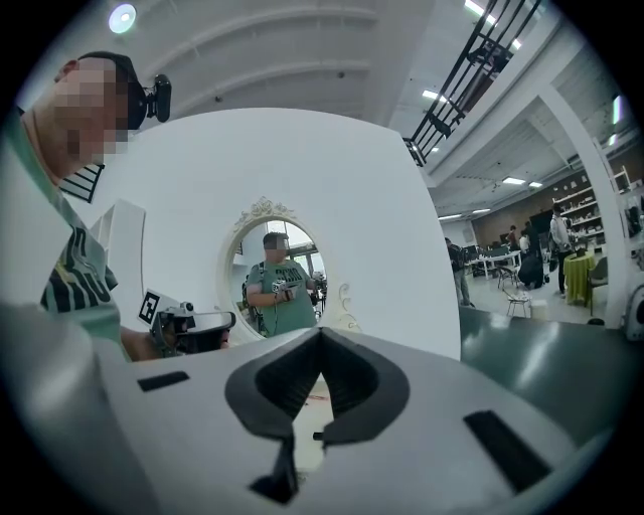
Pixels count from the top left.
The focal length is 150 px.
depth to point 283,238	69.9 centimetres
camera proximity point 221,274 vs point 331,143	point 221,274
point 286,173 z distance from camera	69.7 centimetres
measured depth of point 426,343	60.2 centimetres
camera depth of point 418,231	68.9 centimetres
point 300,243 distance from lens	69.2 centimetres
